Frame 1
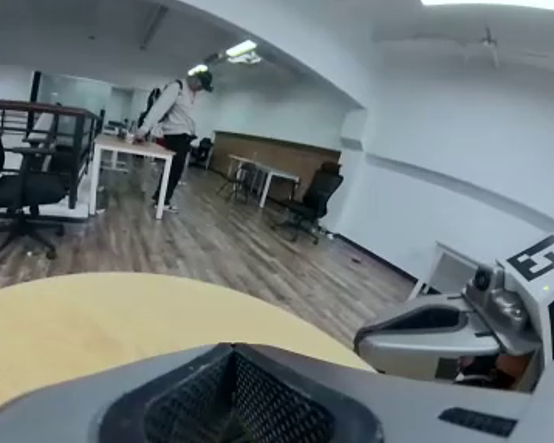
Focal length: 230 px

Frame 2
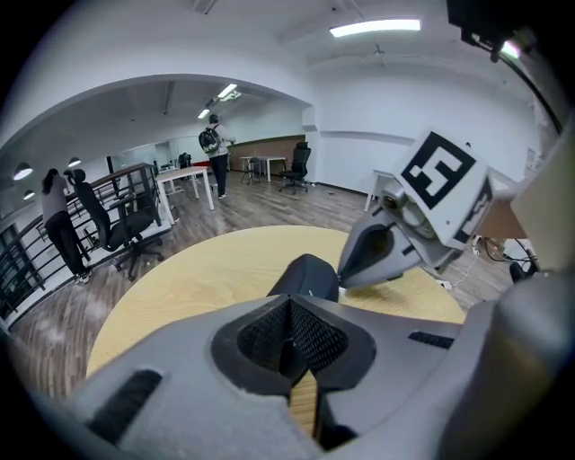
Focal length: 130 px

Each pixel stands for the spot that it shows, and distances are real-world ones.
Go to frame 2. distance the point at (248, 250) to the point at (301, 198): 2.63 m
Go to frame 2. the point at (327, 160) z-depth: 3.37 m
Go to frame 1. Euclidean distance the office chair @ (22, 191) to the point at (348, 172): 3.99 m
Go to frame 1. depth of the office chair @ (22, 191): 0.82 m
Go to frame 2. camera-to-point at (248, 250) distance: 0.27 m
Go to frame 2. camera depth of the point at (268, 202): 2.51 m
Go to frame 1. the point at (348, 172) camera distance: 3.83 m
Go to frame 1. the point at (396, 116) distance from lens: 3.29 m
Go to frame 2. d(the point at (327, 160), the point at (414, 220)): 3.87 m
